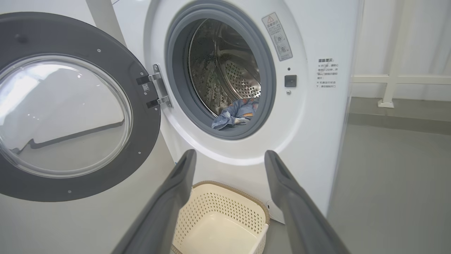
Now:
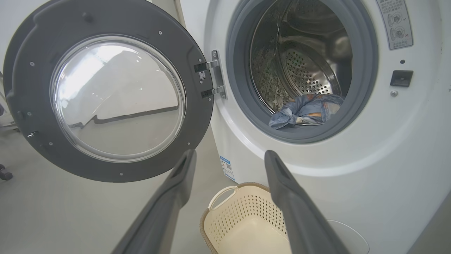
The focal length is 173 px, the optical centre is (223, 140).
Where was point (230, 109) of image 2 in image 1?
[177, 116]
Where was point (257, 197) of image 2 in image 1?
[212, 193]
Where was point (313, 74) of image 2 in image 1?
[249, 81]
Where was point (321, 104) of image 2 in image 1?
[252, 106]
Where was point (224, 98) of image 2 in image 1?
[171, 106]
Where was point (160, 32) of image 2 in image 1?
[98, 50]
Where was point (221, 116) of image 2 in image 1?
[170, 123]
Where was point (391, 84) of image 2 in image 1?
[285, 85]
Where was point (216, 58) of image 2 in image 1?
[158, 71]
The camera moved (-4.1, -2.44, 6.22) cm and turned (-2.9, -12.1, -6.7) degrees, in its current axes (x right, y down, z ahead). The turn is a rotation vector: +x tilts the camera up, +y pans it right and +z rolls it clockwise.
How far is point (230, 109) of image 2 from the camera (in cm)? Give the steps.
Match in image 1: (177, 116)
Lens distortion: small
Corrected for the turn = (177, 116) rotated by (2.9, 12.1, 6.7) degrees = (218, 105)
Shift in x = 218 - 230 = -12 px
Pixels from centre = 218 - 223 = -5 px
Depth = (focal length * move right - pixels from centre * move ahead) / shift = (173 * (-4.1) - (-5) * 6.22) / (-12) = (-709.3 - (-31.1)) / (-12) = -678.2 / (-12) = 56.5 cm
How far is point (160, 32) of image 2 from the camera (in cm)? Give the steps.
Match in image 1: (98, 50)
Lens distortion: small
Corrected for the turn = (98, 50) rotated by (2.9, 12.1, 6.7) degrees = (155, 38)
Shift in y = 38 - 32 = 6 px, too small to triangulate
Depth by eye: about 40.6 cm
